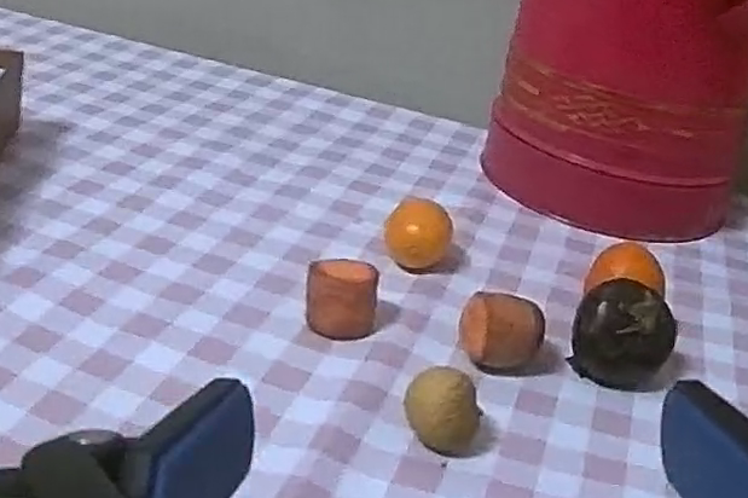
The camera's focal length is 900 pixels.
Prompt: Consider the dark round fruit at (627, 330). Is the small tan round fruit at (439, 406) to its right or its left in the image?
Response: Left

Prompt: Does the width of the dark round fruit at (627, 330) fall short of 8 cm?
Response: Yes

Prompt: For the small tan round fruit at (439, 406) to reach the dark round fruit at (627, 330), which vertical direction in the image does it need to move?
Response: Up

